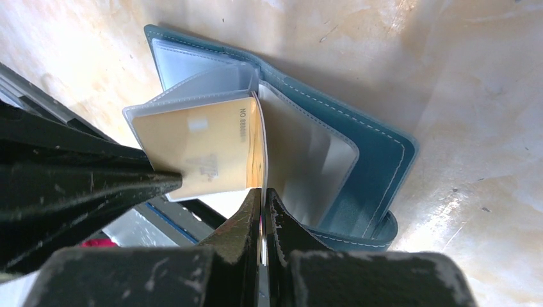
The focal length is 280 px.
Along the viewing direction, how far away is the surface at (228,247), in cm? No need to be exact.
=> approx. 7 centimetres
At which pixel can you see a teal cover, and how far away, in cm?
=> (378,160), 12 centimetres
